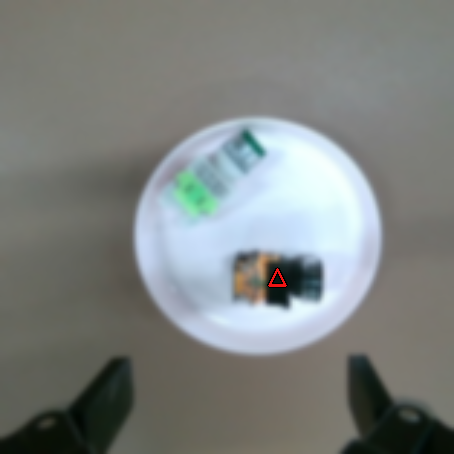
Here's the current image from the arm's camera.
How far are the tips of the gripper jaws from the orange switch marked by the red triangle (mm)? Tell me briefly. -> My estimate: 117 mm.
